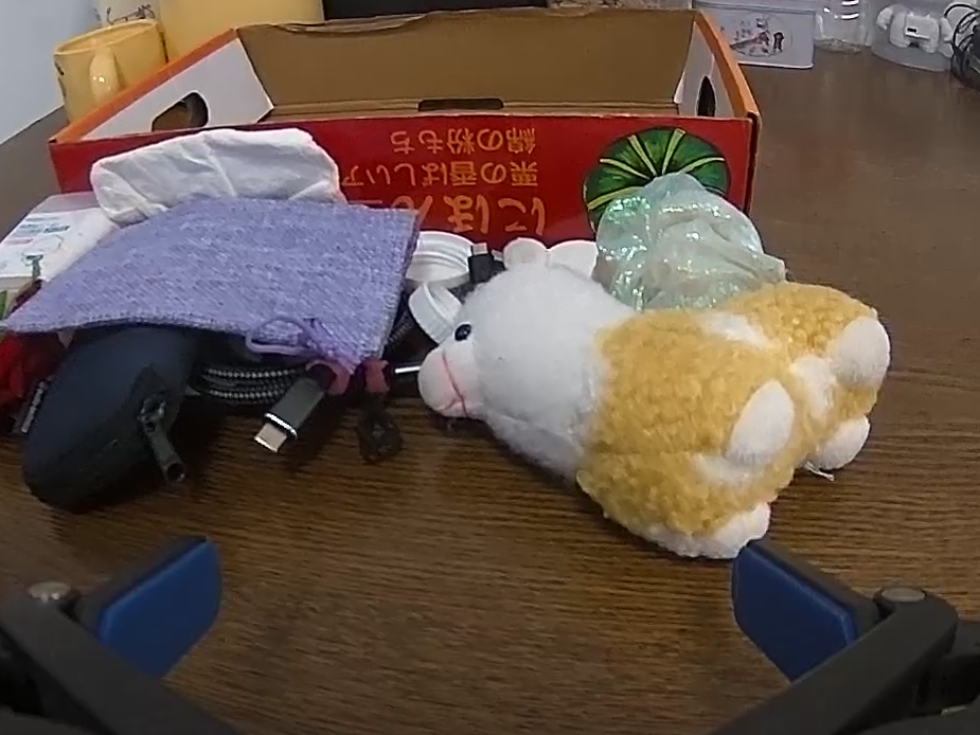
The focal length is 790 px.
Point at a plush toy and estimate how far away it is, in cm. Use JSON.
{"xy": [680, 417], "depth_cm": 18.0}
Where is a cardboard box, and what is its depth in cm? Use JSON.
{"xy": [486, 121], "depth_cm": 30.0}
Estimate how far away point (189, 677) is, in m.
0.186
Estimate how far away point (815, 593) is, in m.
0.101
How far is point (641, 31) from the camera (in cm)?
47.6
